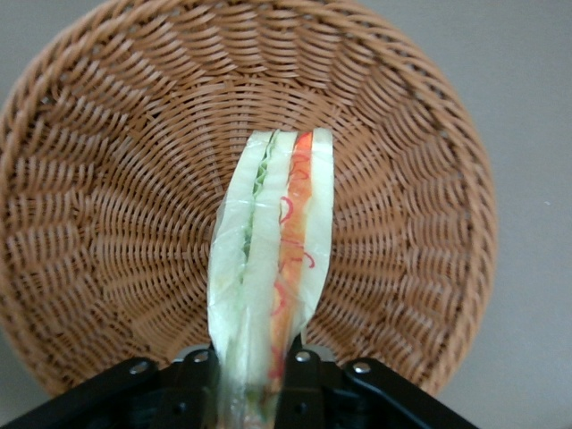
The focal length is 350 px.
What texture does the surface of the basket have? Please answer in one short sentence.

The basket has a woven wicker texture.

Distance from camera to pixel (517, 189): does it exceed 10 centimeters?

Yes.

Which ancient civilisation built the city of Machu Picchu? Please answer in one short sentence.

Machu Picchu was built by the Inca civilisation.

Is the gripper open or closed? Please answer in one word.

Closed

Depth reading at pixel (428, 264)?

Around 22.0 centimeters.

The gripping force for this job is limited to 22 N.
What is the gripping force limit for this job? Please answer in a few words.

22 N

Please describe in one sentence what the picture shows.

A black gripper holds a wrapped sandwich above a round, brown woven basket resting on a plain grey surface.

